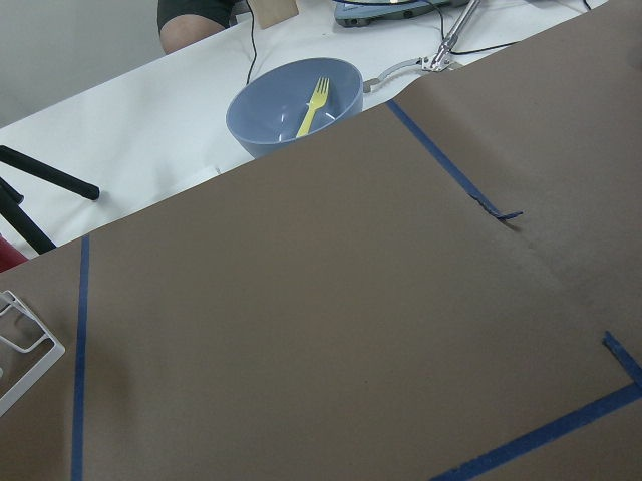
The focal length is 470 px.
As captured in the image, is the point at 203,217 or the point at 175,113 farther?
the point at 175,113

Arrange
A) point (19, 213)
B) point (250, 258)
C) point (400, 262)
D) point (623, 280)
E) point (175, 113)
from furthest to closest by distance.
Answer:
1. point (175, 113)
2. point (19, 213)
3. point (250, 258)
4. point (400, 262)
5. point (623, 280)

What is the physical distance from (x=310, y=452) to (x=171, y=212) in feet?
1.06

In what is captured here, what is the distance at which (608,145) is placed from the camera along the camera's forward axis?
1.402ft

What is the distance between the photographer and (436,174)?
463mm

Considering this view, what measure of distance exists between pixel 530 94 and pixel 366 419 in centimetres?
38.2

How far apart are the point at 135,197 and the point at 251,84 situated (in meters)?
0.26

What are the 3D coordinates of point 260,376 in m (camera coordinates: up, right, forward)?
(-0.107, -0.049, 0.375)

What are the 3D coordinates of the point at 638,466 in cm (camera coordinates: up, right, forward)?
(-13.1, 18.5, 27.1)

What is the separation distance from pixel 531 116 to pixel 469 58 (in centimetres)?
31.4

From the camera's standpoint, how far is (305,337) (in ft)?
1.27

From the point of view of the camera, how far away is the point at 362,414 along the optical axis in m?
0.33

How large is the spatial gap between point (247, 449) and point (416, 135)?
1.156 feet

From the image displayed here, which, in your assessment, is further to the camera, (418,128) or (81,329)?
(418,128)

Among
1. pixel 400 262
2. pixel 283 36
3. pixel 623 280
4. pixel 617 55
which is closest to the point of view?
pixel 623 280

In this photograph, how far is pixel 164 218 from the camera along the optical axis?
535 mm

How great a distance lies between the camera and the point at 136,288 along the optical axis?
476mm

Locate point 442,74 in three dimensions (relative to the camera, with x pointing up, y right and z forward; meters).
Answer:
(0.202, 0.145, 0.557)

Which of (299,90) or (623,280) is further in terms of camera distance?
(299,90)

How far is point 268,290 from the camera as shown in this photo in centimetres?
42.9

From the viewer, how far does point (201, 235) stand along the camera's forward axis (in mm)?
500

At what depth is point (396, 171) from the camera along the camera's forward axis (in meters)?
0.48

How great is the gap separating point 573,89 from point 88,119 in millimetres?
902
